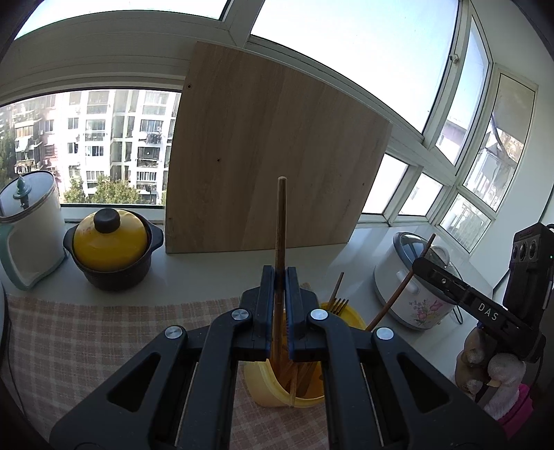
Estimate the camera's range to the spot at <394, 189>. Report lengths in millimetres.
~916 millimeters.
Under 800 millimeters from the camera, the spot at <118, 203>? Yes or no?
Yes.
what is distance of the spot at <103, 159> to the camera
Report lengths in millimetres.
~350 millimeters.
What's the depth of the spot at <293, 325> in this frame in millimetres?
~73 millimeters.
